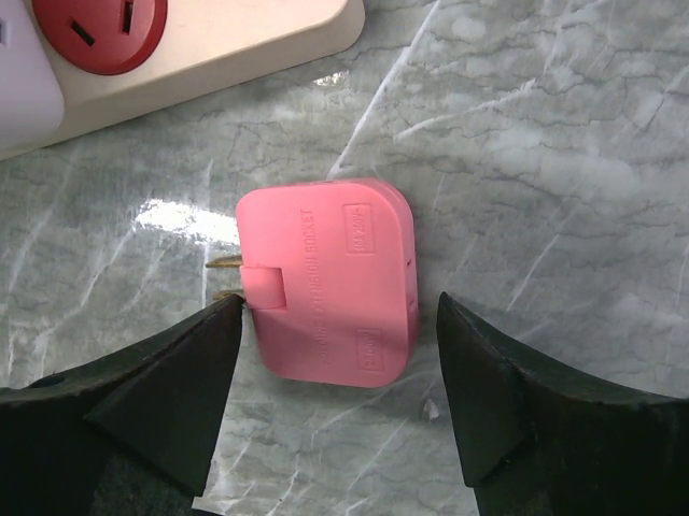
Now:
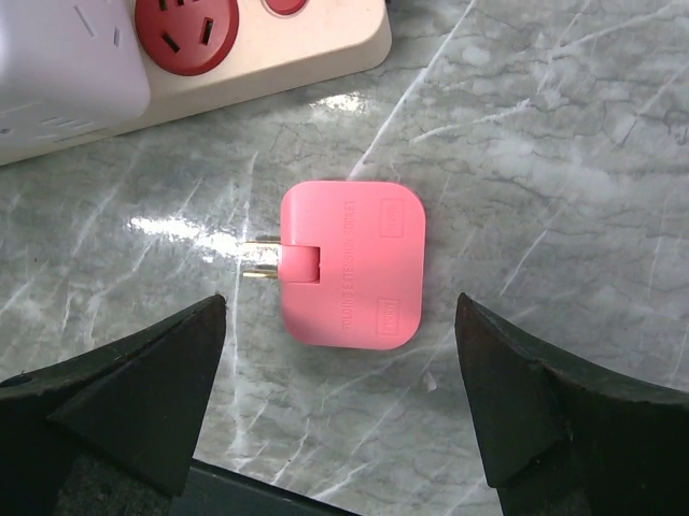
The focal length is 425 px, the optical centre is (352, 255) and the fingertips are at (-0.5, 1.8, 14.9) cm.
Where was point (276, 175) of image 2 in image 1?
[237, 186]
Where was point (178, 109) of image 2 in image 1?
[106, 115]
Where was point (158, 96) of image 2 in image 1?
[75, 102]
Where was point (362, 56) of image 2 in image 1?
[328, 37]
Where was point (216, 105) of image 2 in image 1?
[155, 107]
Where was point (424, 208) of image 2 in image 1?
[412, 215]
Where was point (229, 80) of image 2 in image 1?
[163, 77]
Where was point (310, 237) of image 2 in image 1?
[269, 256]
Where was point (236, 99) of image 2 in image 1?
[178, 98]
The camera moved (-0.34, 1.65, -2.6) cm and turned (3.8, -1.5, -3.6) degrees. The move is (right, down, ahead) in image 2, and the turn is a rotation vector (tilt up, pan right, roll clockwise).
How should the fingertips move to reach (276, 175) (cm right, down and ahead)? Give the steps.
Match in image 1: (237, 186)
Lens distortion: small
With the camera's turn undone = (237, 186) rotated by (-3.8, 1.5, 3.6) degrees = (253, 208)
Parallax in y = 208 - 175 = 33 px
Pixels from centre = 208 - 255 = -47 px
Depth = (focal length * move down - pixels from centre * move ahead) / parallax = (425 * 1.65 - (-47) * (-2.6)) / 33 = (701.25 - 122.2) / 33 = 579.05 / 33 = 17.5 cm
Right of the camera = (x - centre x) * depth / focal length = (276 - 352) * 17.5 / 425 = -3.1 cm
Down from the camera = (y - centre y) * depth / focal length = (175 - 255) * 17.5 / 425 = -3.3 cm
From the fingertips = (right, down, depth) - fingertips = (-3.1, -3.3, 17.5) - (-0.5, 1.8, 14.9) = (-2.6, -5.1, 2.6) cm
Between the fingers? no
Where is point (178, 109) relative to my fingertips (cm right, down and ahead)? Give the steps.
Match in image 1: (106, 115)
Lens distortion: small
With the camera's turn undone = (106, 115) rotated by (-3.8, 1.5, 3.6) degrees = (133, 133)
Parallax in x = 133 - 178 = -45 px
Pixels from centre = 133 - 352 = -219 px
Depth = (focal length * move right - pixels from centre * move ahead) / parallax = (425 * (-0.34) - (-219) * (-2.6)) / (-45) = (-144.5 - 569.4) / (-45) = -713.9 / (-45) = 15.9 cm
Right of the camera = (x - centre x) * depth / focal length = (178 - 352) * 15.9 / 425 = -6.5 cm
Down from the camera = (y - centre y) * depth / focal length = (109 - 255) * 15.9 / 425 = -5.5 cm
From the fingertips = (right, down, depth) - fingertips = (-6.5, -5.5, 15.9) - (-0.5, 1.8, 14.9) = (-6.0, -7.3, 1.0) cm
Between the fingers? no
